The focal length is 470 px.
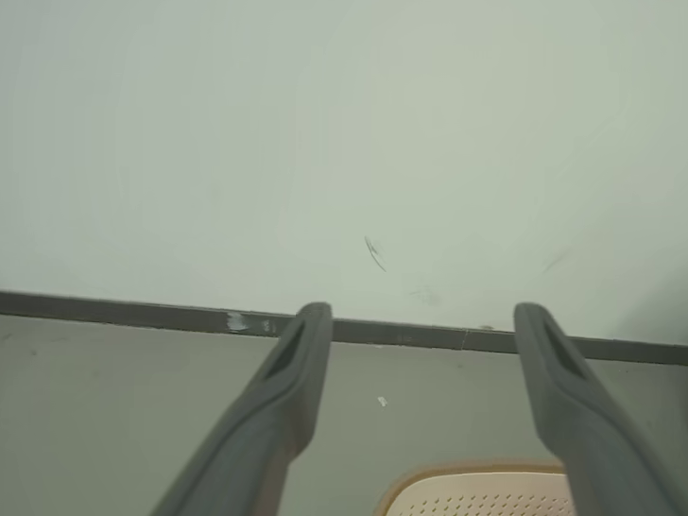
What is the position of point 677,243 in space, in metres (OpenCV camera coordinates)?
(0.451, -0.019, 0.557)

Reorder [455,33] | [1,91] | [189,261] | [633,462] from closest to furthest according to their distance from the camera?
[633,462] → [455,33] → [1,91] → [189,261]

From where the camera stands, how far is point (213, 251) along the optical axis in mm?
652

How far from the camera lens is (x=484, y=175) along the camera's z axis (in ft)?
1.757

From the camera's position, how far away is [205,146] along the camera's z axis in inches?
22.05

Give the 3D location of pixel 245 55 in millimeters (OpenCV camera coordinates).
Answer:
(-99, -207, 492)

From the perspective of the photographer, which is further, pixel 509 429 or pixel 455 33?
pixel 509 429

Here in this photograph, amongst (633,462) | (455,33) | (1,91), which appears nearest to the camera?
(633,462)

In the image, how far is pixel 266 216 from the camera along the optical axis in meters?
0.608

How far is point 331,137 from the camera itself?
0.534m

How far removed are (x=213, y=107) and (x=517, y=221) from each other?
0.383 metres

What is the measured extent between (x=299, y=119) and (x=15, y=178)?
1.175 ft

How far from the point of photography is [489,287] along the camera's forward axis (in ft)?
2.103

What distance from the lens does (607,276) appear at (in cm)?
60.5

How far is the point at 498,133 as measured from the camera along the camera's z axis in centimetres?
50.3

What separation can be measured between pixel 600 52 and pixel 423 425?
497 mm

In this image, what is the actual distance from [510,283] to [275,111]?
38.2cm

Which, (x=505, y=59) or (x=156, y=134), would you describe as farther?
(x=156, y=134)

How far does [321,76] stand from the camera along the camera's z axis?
0.493 m

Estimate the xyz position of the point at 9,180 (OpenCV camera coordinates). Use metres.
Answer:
(-0.398, -0.093, 0.619)

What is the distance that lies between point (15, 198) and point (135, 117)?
0.695ft

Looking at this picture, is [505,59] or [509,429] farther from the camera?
[509,429]

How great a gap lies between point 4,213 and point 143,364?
0.257 metres
